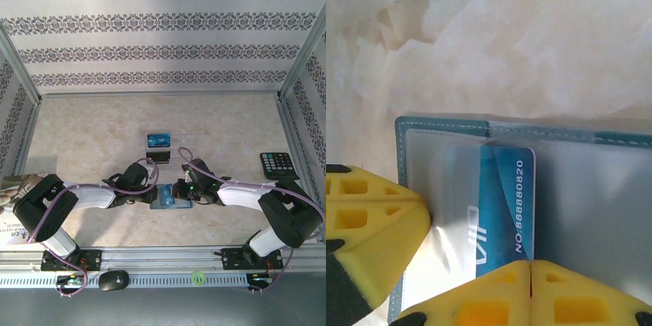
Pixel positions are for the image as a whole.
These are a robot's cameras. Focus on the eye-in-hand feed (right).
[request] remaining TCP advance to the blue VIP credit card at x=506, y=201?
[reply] 0.7 inches.
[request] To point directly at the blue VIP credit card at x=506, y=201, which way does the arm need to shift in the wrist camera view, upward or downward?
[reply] Up.
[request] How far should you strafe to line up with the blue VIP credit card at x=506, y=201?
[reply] Left 0.3 inches.
